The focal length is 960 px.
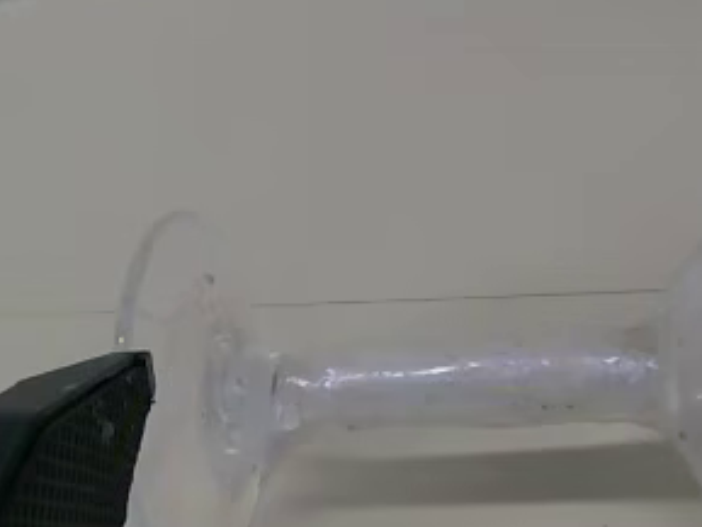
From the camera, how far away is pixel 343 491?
190mm

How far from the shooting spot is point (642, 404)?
0.177 metres

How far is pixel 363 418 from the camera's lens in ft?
0.624

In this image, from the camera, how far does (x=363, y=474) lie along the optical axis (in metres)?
0.193

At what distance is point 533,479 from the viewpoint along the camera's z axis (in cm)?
18.3

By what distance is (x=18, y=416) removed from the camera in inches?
2.99

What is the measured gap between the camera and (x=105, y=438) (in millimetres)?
87

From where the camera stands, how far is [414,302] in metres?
0.240

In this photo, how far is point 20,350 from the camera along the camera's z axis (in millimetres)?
256
